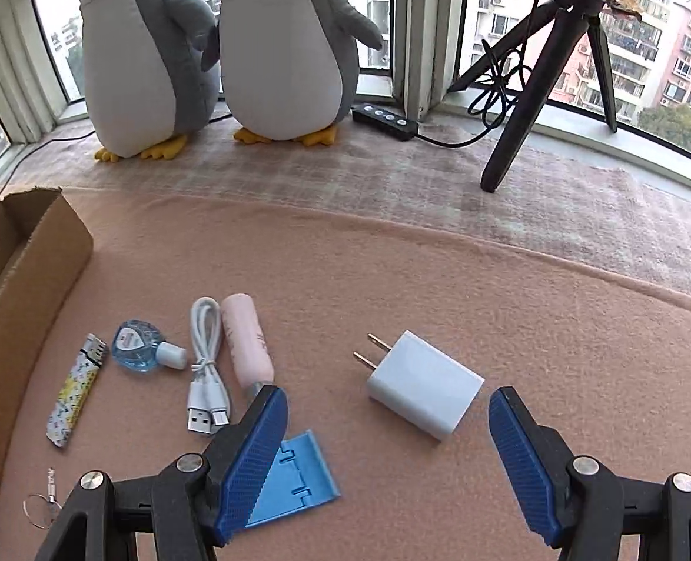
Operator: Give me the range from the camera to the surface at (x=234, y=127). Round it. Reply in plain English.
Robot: I'd estimate 36 cm.
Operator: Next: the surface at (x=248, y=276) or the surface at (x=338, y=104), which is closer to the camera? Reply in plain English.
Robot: That's the surface at (x=248, y=276).
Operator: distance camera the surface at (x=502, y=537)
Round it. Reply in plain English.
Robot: I'd estimate 13 cm.
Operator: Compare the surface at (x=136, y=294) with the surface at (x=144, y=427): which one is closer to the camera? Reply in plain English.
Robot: The surface at (x=144, y=427) is nearer the lens.
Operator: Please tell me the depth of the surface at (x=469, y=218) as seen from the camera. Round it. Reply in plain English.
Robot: 25 cm from the camera.
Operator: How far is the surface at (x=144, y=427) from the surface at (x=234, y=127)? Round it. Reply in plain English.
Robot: I'd say 31 cm.
